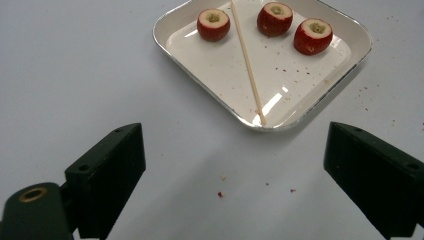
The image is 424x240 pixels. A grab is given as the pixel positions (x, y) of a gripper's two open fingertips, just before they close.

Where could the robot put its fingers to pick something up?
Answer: [[284, 44], [334, 43]]

